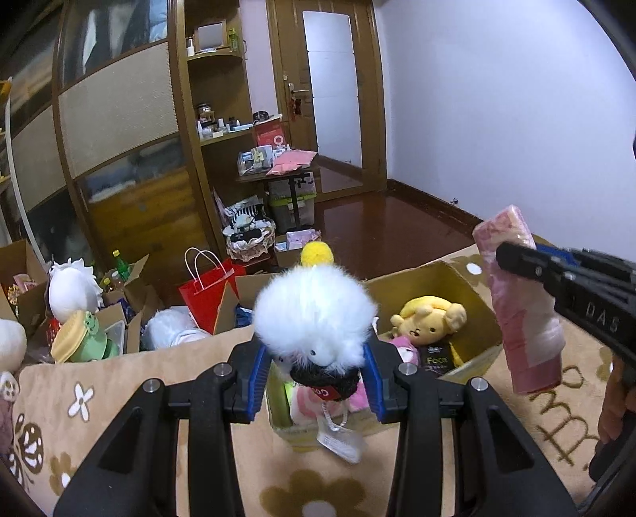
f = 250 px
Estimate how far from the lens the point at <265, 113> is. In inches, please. 54.5 inches
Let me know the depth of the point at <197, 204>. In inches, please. 42.2 inches
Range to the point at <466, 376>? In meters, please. 0.189 meters
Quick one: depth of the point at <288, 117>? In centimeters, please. 153.3 centimeters
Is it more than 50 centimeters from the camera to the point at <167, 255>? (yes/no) yes
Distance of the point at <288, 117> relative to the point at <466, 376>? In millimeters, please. 1784 millimeters
